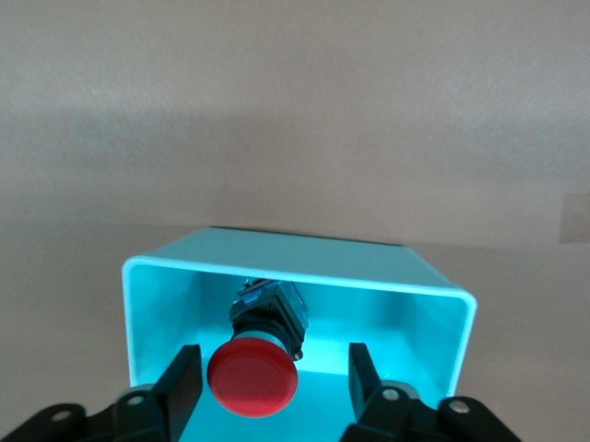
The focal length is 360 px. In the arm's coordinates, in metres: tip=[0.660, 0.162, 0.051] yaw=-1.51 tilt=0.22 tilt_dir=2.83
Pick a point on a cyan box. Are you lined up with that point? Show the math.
Cyan box: pixel (424, 276)
Spot straight below the gripper: (275, 359)
Error right in the image ≈ 0.066 m
Error up in the image ≈ 0.039 m
Image right, in the arm's axes = (cos(yaw), sin(yaw)) = (cos(-1.51), sin(-1.51)) = (0.061, -0.998)
Image up, in the arm's axes = (-sin(yaw), cos(yaw)) = (0.998, 0.061)
Move = error right × image right + error up × image up = 0.066 × (0.061, -0.998) + 0.039 × (0.998, 0.061) = (0.043, -0.063) m
New position = tip + move = (0.660, 0.162) + (0.043, -0.063) = (0.703, 0.099) m
Distance to move = √(0.043² + (-0.063)²) = 0.076 m
Lined up (within 0.02 m)? 0.076 ≥ 0.02, so no
